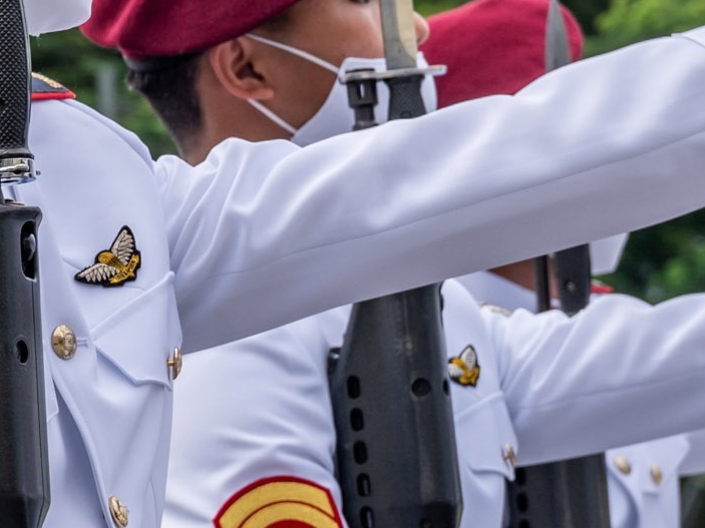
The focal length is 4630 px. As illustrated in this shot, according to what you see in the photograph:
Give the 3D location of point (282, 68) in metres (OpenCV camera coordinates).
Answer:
(-0.09, -0.26, 6.21)

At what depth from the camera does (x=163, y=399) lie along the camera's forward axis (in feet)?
13.7

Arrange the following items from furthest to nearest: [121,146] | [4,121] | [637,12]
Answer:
[637,12] > [121,146] > [4,121]

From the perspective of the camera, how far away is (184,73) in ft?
20.8

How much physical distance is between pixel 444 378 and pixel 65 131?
1.03 meters

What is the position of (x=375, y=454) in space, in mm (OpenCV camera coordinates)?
(27, 220, 5345)

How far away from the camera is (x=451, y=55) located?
323 inches

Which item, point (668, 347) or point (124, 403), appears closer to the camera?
point (124, 403)

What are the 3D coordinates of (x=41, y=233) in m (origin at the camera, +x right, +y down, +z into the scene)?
(-0.27, -0.03, 4.08)

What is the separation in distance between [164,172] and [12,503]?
1.28 metres

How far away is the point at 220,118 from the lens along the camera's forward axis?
628 cm

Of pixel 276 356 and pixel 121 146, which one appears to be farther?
pixel 276 356

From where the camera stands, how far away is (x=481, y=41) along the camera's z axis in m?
8.19

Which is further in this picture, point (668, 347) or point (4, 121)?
point (668, 347)

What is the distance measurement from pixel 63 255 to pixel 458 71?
4.04 metres

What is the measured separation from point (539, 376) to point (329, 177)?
1.95 meters

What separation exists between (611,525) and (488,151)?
2.50 metres

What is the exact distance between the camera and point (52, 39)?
29.6m

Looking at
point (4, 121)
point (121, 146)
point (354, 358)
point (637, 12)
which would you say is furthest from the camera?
point (637, 12)

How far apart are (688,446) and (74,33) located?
75.6ft

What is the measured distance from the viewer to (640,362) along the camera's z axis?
6029mm

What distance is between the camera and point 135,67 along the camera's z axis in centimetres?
643

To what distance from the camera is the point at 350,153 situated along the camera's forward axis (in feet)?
14.0
